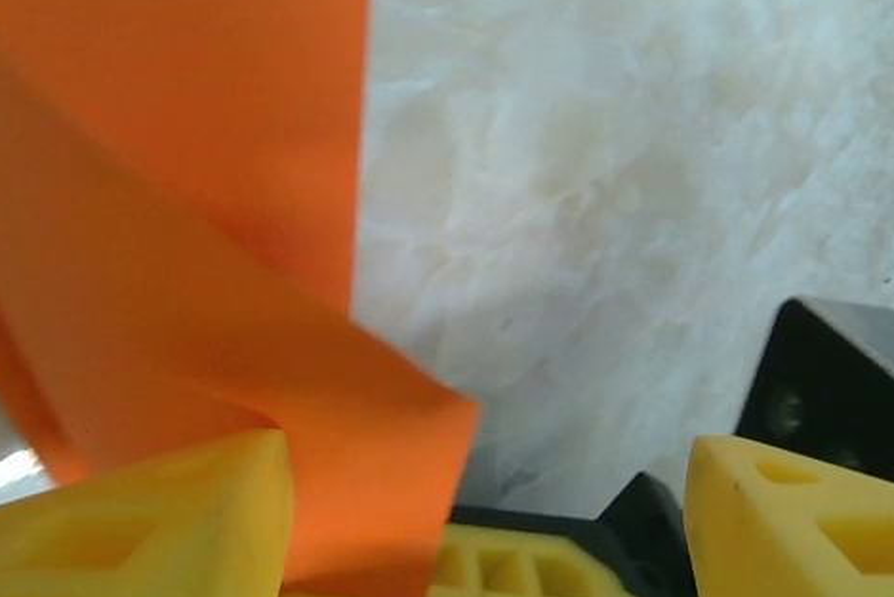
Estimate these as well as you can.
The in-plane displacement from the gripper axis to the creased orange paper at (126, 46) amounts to 2in to the left and 2in up.
